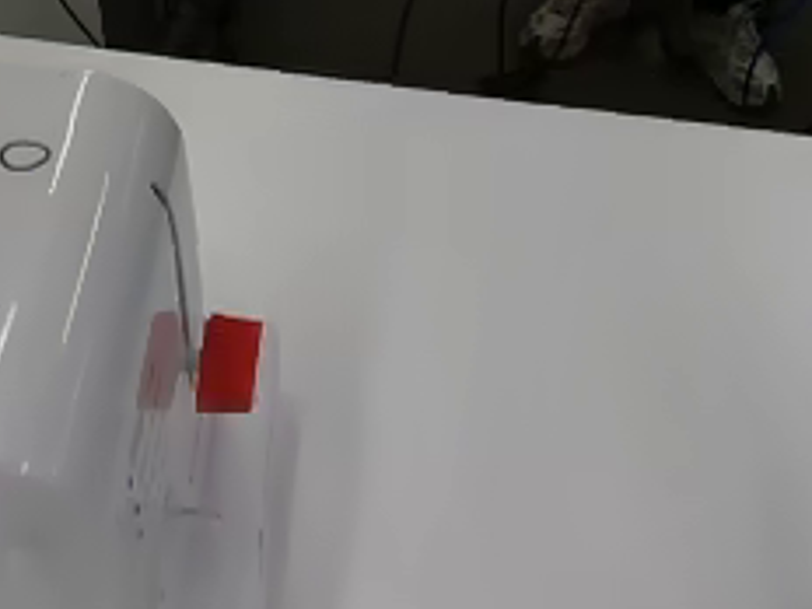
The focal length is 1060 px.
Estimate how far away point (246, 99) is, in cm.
61.7
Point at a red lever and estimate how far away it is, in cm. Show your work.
Pixel: (229, 365)
Edge pixels: (224, 411), (235, 317)
Size in the image = √((235 − 224)² + (411 − 317)²) = 95 px
Actual size ≈ 2.7 cm
Distance = focal length × actual size / size in the image = 1060 × 2.7 / 95 = 30.1 cm
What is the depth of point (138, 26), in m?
1.539
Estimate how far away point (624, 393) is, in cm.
48.0
